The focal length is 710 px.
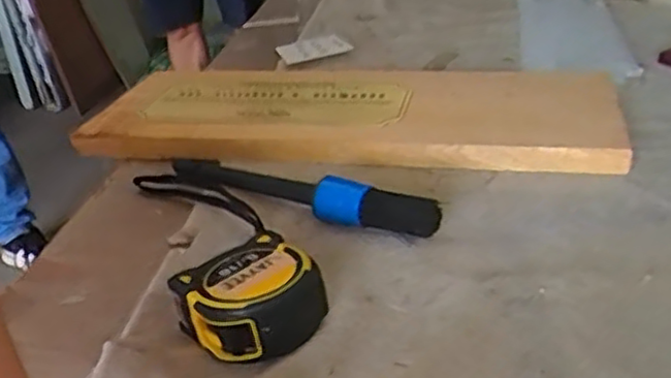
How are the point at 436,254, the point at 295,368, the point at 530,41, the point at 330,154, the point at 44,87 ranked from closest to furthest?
the point at 295,368, the point at 436,254, the point at 330,154, the point at 530,41, the point at 44,87

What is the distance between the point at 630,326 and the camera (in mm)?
360

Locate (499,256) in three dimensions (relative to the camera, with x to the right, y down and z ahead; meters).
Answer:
(0.096, 0.040, 0.419)

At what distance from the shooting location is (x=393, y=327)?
0.365 metres

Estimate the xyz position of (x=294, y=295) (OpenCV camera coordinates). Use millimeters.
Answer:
(-20, 52, 349)

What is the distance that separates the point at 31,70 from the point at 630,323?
2.743 metres

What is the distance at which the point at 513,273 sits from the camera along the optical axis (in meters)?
0.403

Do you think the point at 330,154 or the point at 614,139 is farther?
the point at 330,154

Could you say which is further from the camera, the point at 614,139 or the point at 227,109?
the point at 227,109

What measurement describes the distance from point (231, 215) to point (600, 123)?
0.264 metres

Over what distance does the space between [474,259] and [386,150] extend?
13.9cm

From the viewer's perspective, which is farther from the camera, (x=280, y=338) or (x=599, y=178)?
(x=599, y=178)

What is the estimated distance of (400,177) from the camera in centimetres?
51.7

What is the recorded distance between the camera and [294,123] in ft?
1.834

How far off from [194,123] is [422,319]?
0.935 feet

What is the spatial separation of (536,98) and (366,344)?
0.917 ft

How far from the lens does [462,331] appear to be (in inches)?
14.14

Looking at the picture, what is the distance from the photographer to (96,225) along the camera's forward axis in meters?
0.486

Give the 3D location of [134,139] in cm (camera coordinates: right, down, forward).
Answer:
(-15.6, -3.8, 55.6)

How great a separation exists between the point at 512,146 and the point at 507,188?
1.21 inches

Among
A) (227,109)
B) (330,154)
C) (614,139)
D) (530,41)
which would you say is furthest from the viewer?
(530,41)

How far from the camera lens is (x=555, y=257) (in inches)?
16.28

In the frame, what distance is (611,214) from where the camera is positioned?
0.450 meters
